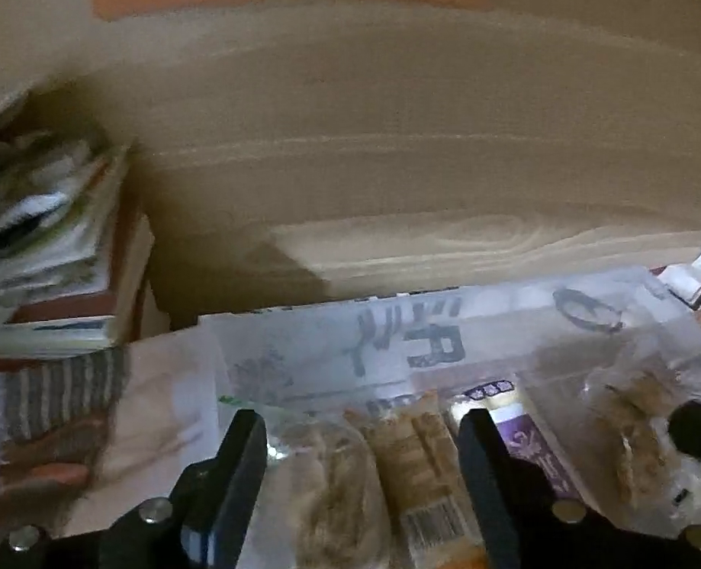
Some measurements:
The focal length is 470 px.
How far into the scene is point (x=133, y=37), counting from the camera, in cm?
19.4 centimetres

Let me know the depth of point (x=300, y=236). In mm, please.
288 millimetres

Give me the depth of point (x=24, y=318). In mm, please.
154 millimetres

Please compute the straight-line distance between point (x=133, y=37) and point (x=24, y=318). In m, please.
0.144 metres

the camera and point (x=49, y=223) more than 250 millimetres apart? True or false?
false

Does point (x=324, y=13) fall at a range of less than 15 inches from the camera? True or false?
true

